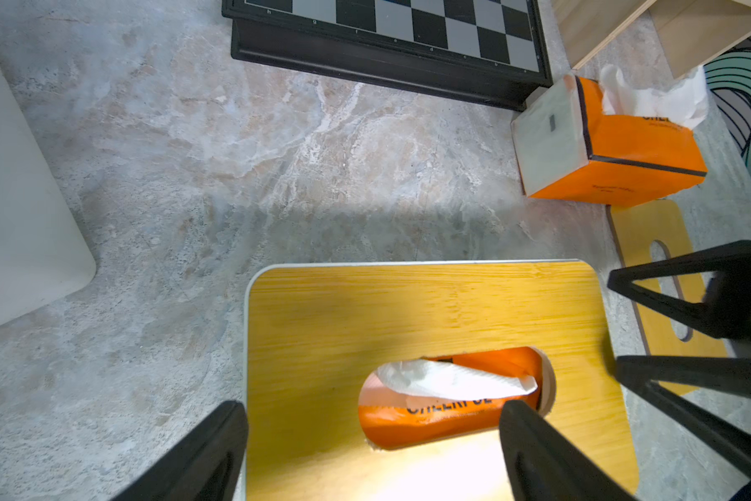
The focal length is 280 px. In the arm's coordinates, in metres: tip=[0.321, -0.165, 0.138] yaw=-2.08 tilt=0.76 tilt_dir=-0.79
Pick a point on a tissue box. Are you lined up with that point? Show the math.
Tissue box: pixel (366, 311)
Where the gripper would land, going straight down: (349, 388)
Gap right in the picture: about 0.009 m
Gap up in the picture: about 0.035 m
Picture right, in the arm's axes = (cos(yaw), sin(yaw)) = (cos(-2.08), sin(-2.08)) = (-0.487, -0.873)
Picture up, in the arm's axes = (-sin(yaw), cos(yaw)) = (0.873, -0.487)
Move = gap right * picture right + gap up * picture up = 0.009 * (-0.487, -0.873) + 0.035 * (0.873, -0.487) = (0.026, -0.025) m
Goal = tip + move = (0.321, -0.165) + (0.026, -0.025) = (0.347, -0.190) m
Distance to move = sqrt(0.026^2 + (-0.025)^2) = 0.036 m
Lined up (within 0.02 m)? 0.036 >= 0.02, so no
